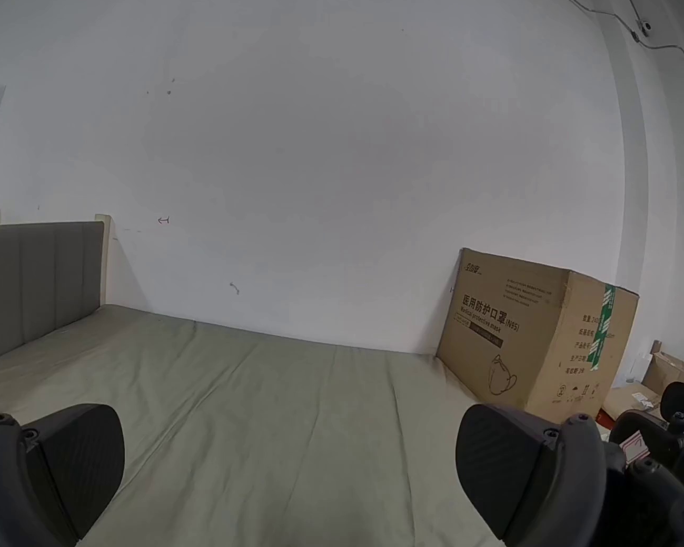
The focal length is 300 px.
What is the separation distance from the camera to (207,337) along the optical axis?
0.969 meters

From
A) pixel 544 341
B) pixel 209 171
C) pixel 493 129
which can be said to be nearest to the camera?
pixel 544 341

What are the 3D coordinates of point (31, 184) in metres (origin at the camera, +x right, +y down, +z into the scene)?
(-1.464, -0.437, 0.849)

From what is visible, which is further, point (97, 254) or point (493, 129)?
point (493, 129)

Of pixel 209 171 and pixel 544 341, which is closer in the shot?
pixel 544 341

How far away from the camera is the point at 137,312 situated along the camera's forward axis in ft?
3.309

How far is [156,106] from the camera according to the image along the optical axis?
36.99 inches

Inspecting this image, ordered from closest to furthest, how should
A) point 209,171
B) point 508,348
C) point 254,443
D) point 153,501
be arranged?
point 153,501
point 254,443
point 508,348
point 209,171

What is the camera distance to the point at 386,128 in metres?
1.127

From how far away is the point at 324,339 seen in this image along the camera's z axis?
122.0 cm

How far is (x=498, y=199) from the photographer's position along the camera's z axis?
49.65 inches

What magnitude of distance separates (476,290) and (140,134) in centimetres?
150.3

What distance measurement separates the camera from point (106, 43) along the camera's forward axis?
2.668 feet

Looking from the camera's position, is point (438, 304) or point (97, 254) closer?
point (97, 254)

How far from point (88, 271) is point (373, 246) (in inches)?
44.45

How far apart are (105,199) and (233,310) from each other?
29.18 inches

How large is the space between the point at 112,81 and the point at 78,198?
22.21 inches

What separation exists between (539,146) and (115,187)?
200.4 centimetres

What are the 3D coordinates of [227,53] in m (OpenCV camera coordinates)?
(-0.433, -0.917, 0.957)

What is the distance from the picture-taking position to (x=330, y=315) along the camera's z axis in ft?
3.963

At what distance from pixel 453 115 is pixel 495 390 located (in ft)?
3.622

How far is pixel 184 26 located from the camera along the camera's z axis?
2.915ft

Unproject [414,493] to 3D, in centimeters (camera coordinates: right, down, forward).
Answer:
(15.9, 42.1, 47.6)
